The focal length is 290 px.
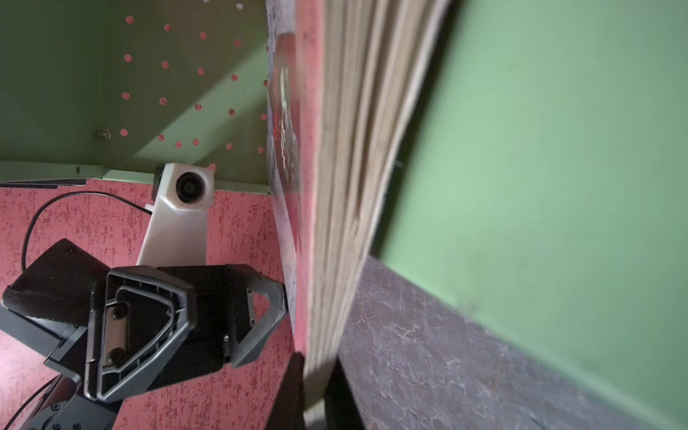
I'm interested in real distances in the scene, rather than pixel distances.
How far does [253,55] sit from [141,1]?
0.333 ft

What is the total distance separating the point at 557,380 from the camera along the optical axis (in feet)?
0.521

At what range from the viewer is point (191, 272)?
0.648ft

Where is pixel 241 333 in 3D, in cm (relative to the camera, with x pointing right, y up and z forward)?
(-7.1, -7.5, 19.5)

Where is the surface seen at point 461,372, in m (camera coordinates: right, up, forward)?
(0.078, -0.099, 0.214)

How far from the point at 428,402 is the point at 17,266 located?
27.86 inches

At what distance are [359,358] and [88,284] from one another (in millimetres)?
282

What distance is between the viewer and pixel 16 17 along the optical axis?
13.0 centimetres

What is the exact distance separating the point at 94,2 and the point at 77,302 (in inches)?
8.68

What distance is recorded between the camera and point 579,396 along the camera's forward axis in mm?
150

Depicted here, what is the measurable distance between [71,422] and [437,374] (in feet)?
0.933

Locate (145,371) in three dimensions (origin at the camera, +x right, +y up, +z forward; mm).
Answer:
(-96, -71, 133)

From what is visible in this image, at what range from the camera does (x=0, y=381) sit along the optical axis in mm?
485

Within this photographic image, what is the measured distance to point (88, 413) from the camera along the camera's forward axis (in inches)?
8.33

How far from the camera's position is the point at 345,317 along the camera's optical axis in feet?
0.250

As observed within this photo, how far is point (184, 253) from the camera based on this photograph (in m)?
0.205

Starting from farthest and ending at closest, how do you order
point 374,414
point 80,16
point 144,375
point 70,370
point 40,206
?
point 40,206 → point 374,414 → point 70,370 → point 80,16 → point 144,375

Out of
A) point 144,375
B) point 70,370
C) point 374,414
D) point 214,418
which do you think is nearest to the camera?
point 144,375

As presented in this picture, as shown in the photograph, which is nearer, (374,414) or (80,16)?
(80,16)

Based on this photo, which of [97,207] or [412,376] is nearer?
[412,376]

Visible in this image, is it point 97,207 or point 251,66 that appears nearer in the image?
point 251,66

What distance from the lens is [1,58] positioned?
12.3 cm

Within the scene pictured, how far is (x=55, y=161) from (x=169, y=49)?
135 millimetres
